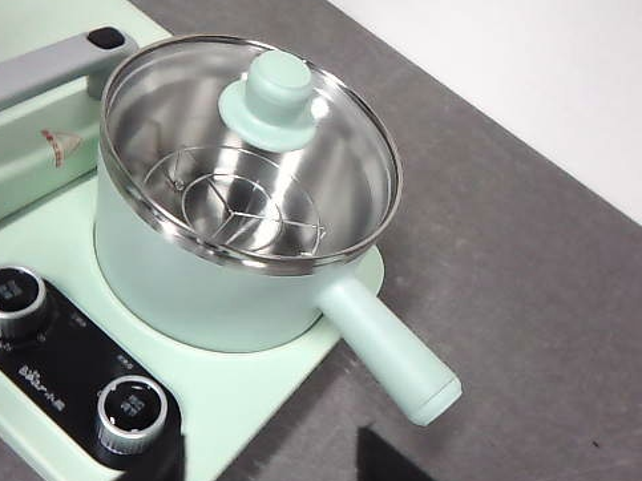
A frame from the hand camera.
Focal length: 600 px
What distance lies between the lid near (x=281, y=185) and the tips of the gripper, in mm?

Around 266 mm to the lid near (x=281, y=185).

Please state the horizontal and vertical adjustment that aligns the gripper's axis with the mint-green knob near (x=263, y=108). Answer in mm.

The gripper should go 3 mm to the left and 58 mm up.

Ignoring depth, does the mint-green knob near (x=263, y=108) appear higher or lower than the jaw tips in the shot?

The mint-green knob near (x=263, y=108) is higher in the shot.

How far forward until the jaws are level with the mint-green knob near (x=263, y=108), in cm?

The mint-green knob near (x=263, y=108) is 17.9 cm ahead.

